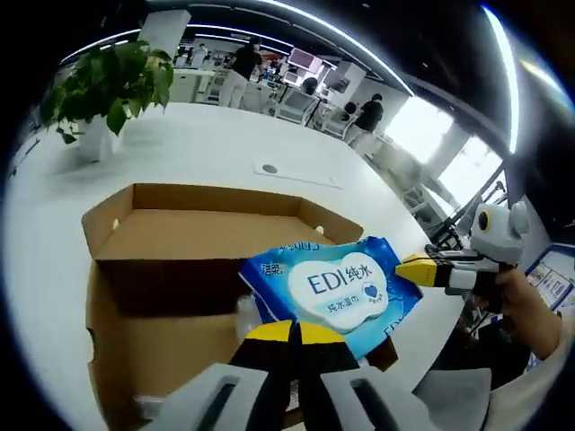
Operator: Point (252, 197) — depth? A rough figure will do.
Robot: Point (252, 197) has a depth from the camera of 0.30 meters.
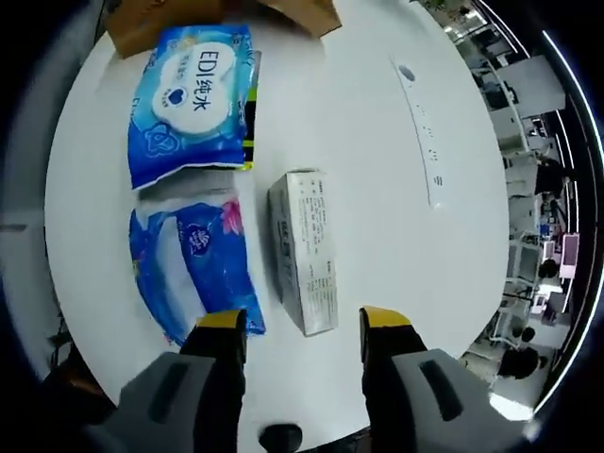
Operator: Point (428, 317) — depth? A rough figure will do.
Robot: Point (428, 317) has a depth from the camera of 0.26 meters.
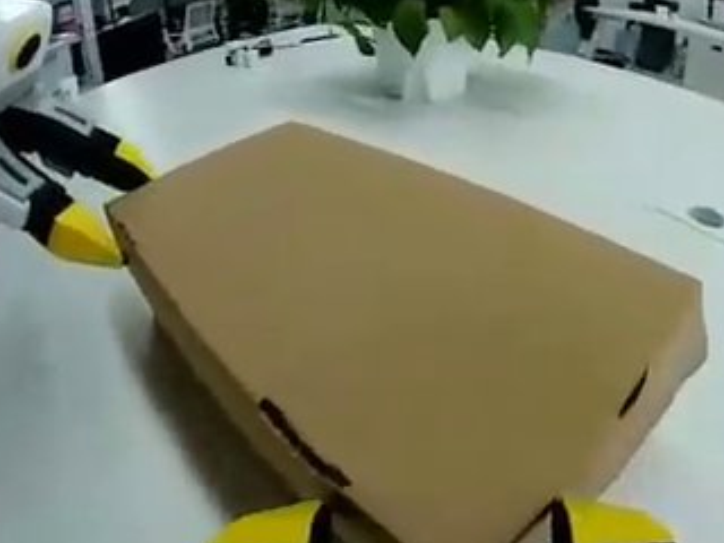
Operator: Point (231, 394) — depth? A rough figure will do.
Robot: Point (231, 394) has a depth from the camera of 0.16 meters.
